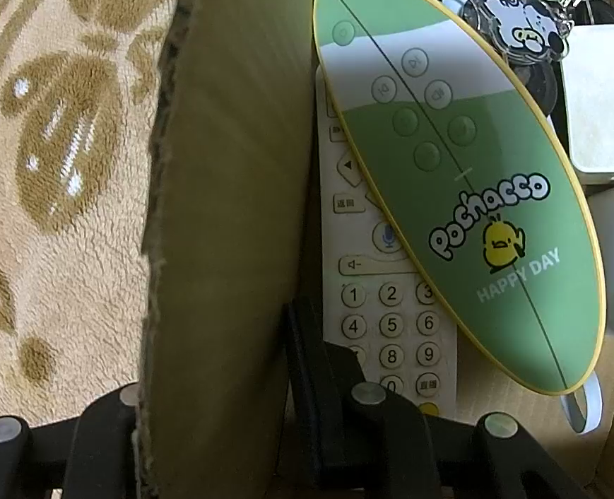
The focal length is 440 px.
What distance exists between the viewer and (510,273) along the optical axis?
10.8 cm

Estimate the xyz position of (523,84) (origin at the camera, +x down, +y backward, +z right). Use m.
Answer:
(-0.044, -0.106, 0.063)

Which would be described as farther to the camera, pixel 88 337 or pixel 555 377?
pixel 88 337

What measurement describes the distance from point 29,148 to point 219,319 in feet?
0.61

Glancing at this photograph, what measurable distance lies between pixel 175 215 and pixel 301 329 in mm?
61

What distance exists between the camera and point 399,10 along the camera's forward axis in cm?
11.0

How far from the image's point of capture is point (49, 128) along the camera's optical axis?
0.19 meters

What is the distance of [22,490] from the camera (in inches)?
2.15

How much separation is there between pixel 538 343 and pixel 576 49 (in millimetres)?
85

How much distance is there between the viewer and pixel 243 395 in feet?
0.30

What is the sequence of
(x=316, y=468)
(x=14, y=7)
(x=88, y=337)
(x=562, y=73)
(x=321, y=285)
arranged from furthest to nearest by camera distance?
1. (x=14, y=7)
2. (x=88, y=337)
3. (x=321, y=285)
4. (x=562, y=73)
5. (x=316, y=468)

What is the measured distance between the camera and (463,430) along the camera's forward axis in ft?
0.26

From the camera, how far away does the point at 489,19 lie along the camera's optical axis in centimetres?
10.7

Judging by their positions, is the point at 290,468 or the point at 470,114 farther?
the point at 290,468

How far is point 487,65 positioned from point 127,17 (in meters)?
0.17

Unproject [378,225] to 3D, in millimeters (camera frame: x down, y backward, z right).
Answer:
(-7, -132, 22)

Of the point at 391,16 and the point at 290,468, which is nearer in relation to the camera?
the point at 391,16

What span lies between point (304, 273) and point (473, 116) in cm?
7.3

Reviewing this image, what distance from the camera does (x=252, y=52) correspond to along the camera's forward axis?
0.07 m

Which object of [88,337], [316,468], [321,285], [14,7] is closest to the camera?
[316,468]

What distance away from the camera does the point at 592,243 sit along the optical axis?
0.304 ft

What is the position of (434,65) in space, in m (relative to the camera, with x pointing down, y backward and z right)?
(-0.049, -0.108, 0.036)

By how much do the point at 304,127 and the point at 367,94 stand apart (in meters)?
0.02
